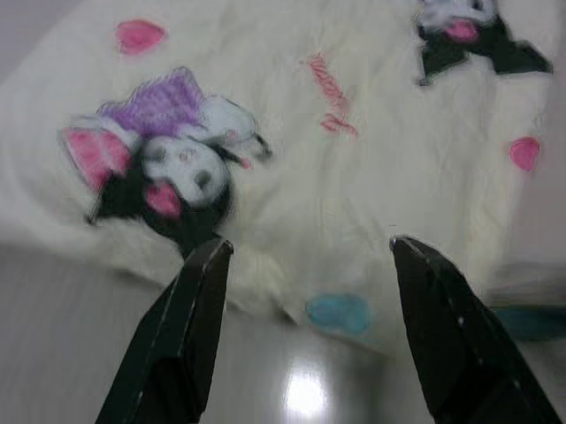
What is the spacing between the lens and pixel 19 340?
0.794 m

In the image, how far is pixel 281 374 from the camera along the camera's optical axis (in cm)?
69.9

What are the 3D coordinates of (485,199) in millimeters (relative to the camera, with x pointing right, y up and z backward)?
(198, 12, -368)

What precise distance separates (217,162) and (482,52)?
1.158 feet

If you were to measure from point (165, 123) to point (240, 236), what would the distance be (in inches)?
6.24

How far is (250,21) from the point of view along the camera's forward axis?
20.07 inches

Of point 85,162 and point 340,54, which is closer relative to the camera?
point 85,162

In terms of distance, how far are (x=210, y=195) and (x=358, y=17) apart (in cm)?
33.4

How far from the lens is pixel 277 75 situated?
0.452m

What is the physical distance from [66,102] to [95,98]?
0.036 meters

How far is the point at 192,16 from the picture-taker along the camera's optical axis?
0.516 m

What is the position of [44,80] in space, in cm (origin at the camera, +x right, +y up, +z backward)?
(-30.6, 16.4, -45.5)

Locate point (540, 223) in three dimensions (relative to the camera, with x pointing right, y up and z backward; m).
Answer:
(0.264, -0.013, -0.383)

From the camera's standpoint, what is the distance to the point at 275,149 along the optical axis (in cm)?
40.3

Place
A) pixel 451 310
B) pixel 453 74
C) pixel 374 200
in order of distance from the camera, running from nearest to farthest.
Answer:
pixel 451 310
pixel 374 200
pixel 453 74

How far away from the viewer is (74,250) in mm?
433

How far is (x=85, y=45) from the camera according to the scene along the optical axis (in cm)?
48.3

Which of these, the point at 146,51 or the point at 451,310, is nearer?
the point at 451,310

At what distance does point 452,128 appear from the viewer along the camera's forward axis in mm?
400

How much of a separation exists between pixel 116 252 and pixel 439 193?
36.4 cm

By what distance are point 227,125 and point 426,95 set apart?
23.3 cm

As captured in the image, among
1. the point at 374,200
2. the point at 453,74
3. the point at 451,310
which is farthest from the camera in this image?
the point at 453,74

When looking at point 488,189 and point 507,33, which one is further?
point 507,33
